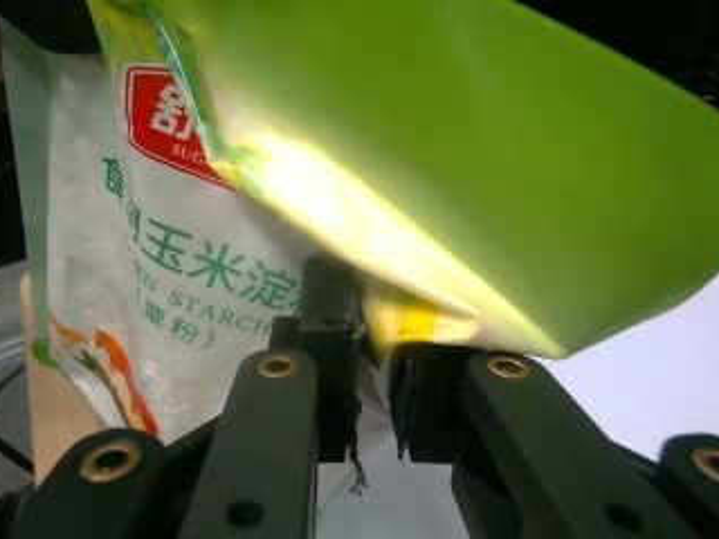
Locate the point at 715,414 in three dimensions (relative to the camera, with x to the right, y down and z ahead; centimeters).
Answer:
(22.6, 9.3, 33.1)

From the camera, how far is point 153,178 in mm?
100

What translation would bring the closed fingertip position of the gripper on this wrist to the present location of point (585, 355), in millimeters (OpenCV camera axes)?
(164, 56, 256)

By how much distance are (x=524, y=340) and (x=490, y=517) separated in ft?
0.089

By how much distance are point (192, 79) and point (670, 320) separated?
0.416 meters

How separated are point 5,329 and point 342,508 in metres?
1.381

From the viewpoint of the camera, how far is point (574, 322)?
0.082m

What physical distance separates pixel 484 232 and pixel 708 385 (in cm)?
35.3

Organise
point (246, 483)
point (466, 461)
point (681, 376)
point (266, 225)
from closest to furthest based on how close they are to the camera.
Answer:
point (246, 483) < point (466, 461) < point (266, 225) < point (681, 376)

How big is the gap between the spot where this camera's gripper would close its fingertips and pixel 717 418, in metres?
0.325

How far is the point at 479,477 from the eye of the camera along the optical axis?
0.244 ft

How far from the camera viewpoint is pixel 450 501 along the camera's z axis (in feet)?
0.935

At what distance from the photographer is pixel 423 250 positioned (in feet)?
0.272

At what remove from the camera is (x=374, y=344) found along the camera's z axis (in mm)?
91

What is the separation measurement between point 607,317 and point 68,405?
0.391 metres

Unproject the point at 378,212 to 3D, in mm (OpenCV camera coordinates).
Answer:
(3, -10, 85)

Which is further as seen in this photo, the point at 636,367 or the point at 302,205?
the point at 636,367

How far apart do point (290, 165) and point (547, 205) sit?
0.042 m

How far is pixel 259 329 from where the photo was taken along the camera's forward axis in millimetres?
119

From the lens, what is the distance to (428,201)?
82 mm

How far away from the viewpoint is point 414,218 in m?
0.084

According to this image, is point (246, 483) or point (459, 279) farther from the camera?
point (459, 279)

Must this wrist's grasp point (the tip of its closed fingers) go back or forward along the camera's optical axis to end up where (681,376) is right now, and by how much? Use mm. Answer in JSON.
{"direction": "forward", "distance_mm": 242}

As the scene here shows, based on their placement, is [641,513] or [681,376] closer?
[641,513]

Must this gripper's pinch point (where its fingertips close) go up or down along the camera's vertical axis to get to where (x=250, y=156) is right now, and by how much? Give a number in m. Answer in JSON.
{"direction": "up", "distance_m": 0.027}

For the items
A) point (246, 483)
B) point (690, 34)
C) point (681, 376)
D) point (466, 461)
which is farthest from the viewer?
point (690, 34)

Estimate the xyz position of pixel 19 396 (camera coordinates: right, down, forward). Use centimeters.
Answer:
(-84.2, 31.5, 113.0)
